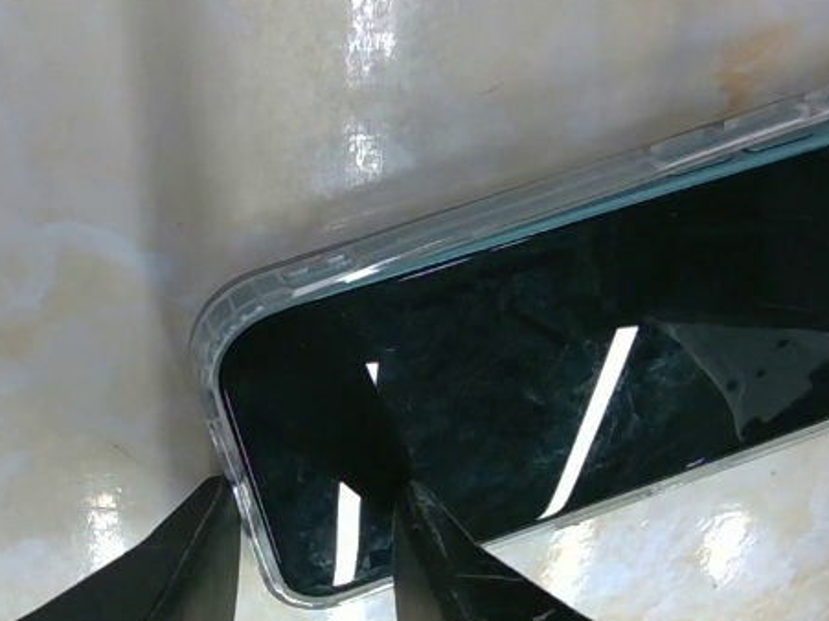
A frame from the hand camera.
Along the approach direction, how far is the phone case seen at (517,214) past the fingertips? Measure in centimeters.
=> 2.6 centimeters
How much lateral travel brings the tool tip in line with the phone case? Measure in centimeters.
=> 3.4 centimeters to the right
